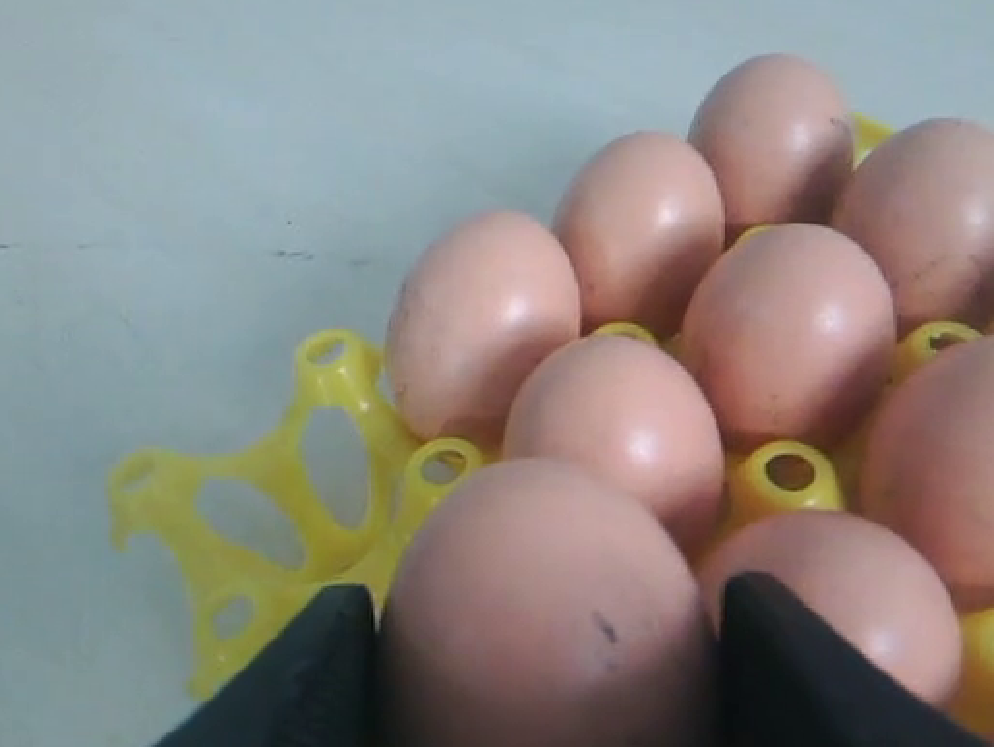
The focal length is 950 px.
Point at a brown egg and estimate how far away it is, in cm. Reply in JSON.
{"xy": [548, 687], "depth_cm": 9.8}
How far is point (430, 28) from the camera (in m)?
0.423
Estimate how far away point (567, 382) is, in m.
0.173
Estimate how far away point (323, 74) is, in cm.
40.5
